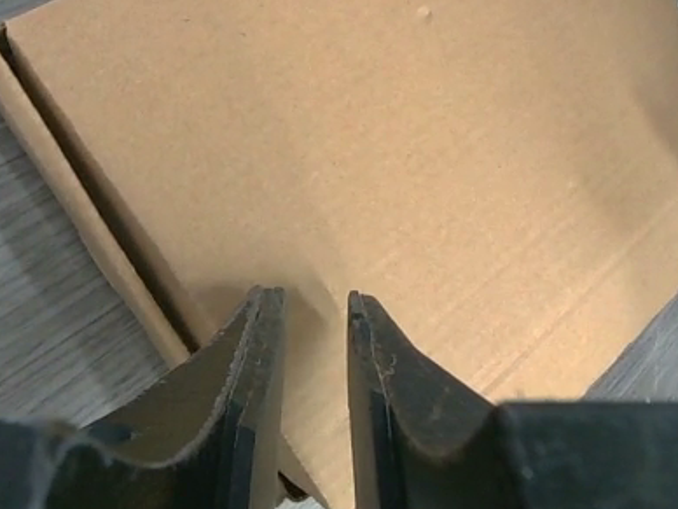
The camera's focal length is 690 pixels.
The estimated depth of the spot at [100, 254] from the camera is 161 mm.
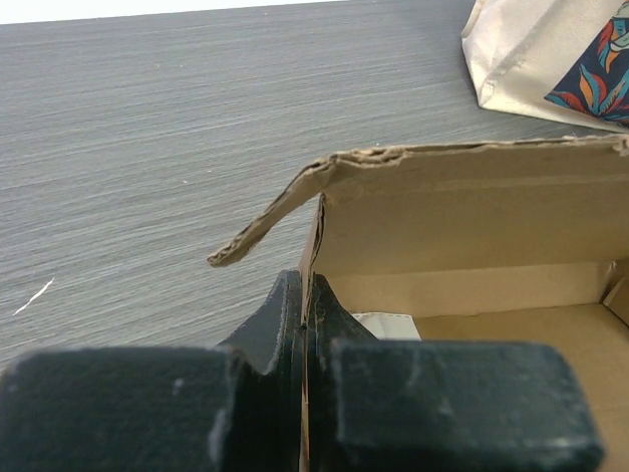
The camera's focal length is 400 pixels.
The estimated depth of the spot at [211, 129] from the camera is 313 mm.
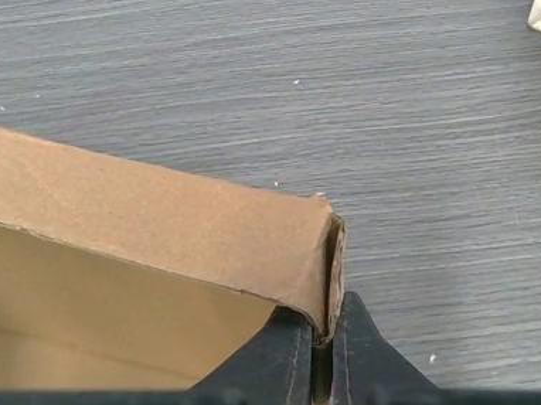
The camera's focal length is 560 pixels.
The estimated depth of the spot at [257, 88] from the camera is 291 mm.
